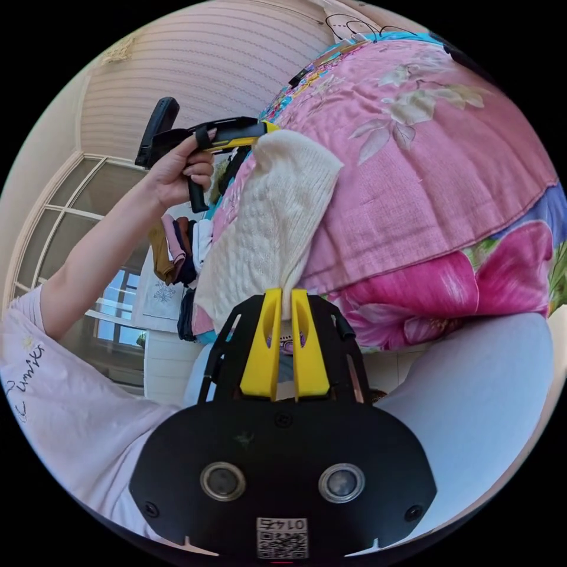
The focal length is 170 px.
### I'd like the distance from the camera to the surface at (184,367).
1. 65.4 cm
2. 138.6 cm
2

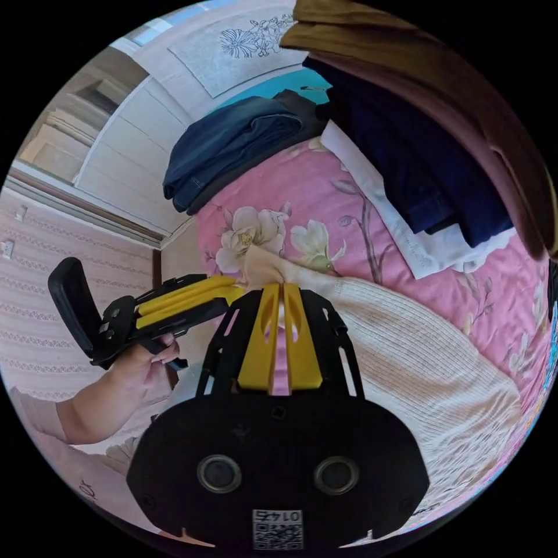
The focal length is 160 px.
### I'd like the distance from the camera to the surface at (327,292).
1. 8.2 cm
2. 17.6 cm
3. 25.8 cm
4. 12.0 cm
4

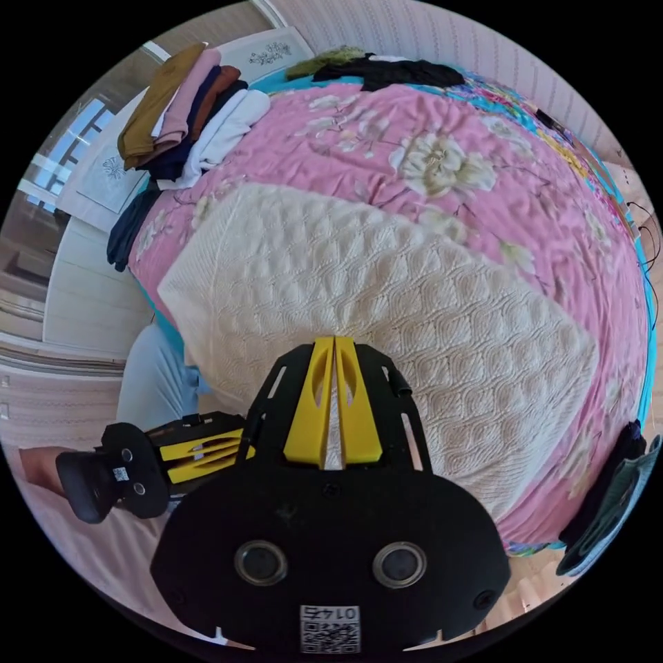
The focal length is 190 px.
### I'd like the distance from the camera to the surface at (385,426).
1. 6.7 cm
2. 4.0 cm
1

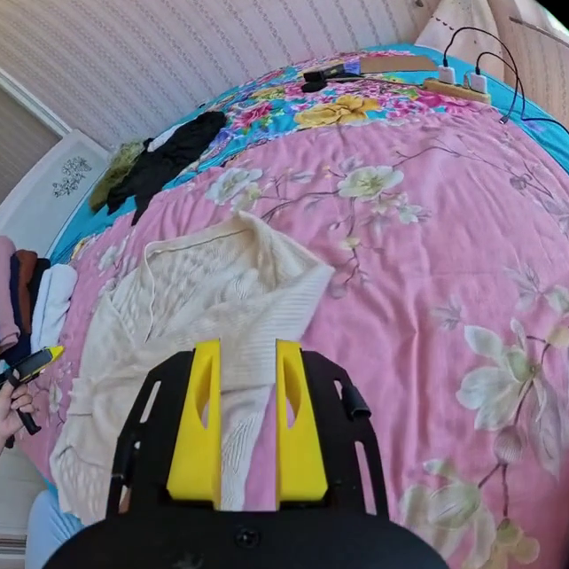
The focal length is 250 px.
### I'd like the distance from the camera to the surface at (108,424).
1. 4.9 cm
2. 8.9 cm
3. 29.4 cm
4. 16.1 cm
3

